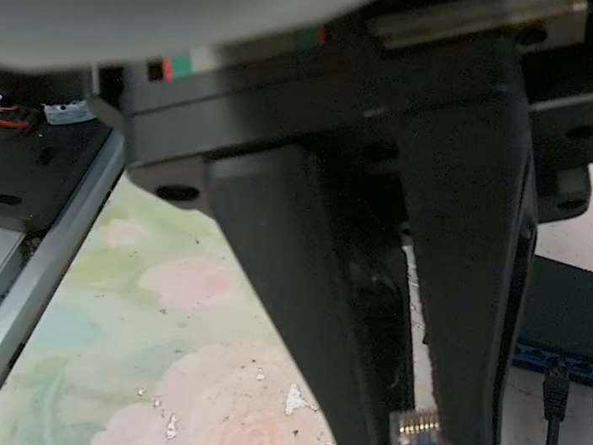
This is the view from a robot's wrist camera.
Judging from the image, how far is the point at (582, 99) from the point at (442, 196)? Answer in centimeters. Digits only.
3.6
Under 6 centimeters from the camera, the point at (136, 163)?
No
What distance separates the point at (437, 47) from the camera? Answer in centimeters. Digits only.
9.9
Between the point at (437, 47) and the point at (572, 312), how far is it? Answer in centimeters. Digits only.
25.4
